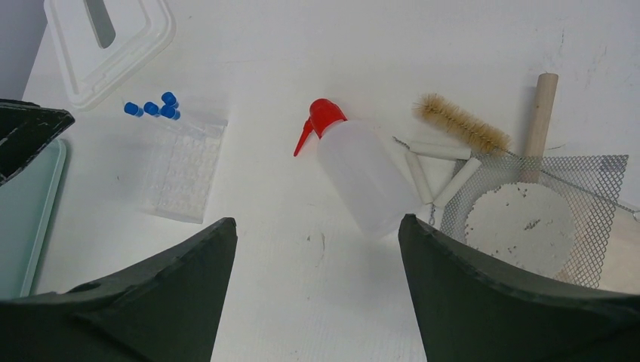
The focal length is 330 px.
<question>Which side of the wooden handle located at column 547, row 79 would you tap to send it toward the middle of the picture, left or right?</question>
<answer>Right.</answer>
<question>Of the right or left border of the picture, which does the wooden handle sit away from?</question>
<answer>Left.</answer>
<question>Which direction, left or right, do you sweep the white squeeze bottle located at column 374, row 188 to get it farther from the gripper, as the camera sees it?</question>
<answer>Right.</answer>
